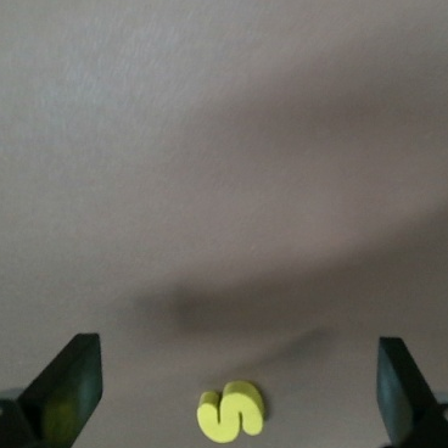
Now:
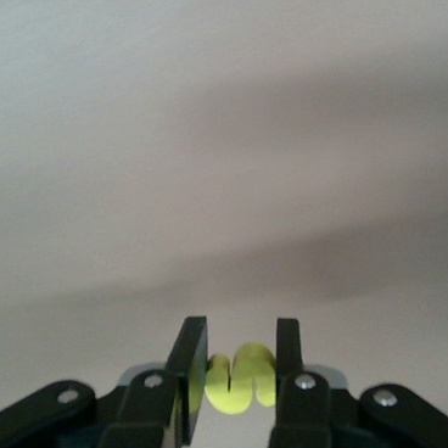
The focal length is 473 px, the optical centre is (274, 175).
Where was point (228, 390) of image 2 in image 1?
moved
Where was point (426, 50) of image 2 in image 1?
out of view
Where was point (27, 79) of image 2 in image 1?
out of view
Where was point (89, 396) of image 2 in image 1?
on the gripper
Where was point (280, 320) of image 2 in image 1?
on the gripper
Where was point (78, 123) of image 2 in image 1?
[287, 22]
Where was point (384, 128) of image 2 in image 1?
out of view
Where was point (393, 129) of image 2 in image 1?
out of view
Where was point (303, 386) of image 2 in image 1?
on the gripper
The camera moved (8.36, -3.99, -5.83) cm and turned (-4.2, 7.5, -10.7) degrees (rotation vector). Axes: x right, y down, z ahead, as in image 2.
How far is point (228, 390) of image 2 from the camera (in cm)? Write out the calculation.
Same point in image 1: it moved, so can't triangulate
Estimated depth ≈ 15.2 cm
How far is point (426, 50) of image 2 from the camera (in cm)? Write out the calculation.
Same point in image 1: out of view, so can't triangulate
Estimated depth ≈ 21.1 cm
